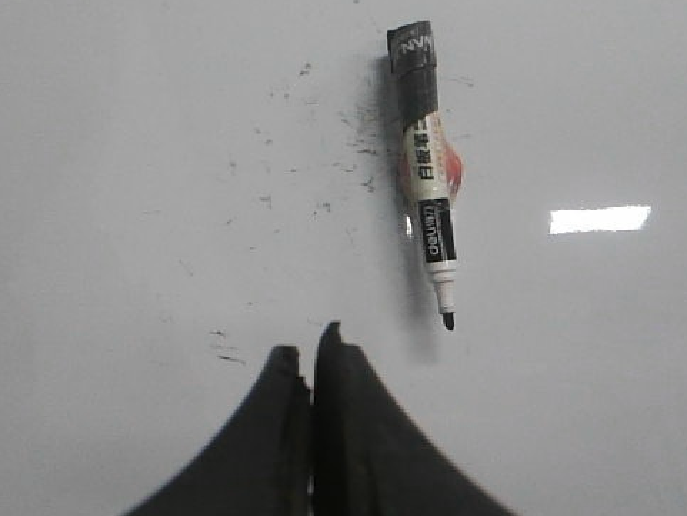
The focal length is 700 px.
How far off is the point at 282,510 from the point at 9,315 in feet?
1.023

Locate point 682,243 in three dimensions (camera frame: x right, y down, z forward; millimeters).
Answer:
(159, -7, 337)

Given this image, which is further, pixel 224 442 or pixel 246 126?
pixel 246 126

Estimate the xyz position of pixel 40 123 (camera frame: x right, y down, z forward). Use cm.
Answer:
(-15.0, -6.6, 34.2)

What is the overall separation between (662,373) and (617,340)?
2.5 cm

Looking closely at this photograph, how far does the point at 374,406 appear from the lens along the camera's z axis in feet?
0.332

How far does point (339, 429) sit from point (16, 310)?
0.290 meters

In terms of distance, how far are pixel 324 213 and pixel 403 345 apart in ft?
0.241

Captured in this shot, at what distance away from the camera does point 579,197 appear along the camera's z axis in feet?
1.107

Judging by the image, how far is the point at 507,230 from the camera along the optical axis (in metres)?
0.338

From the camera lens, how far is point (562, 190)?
338 millimetres

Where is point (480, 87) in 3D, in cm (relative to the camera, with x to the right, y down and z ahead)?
(6.6, -8.2, 33.9)

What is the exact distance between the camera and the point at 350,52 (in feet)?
1.113

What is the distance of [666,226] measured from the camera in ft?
1.105

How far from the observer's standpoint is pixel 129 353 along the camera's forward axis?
1.116 feet

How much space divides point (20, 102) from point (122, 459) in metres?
0.183

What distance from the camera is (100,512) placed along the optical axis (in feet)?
1.126

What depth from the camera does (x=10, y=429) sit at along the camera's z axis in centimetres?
34.3

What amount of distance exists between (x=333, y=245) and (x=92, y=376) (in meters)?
0.134

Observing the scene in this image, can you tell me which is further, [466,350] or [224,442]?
[466,350]
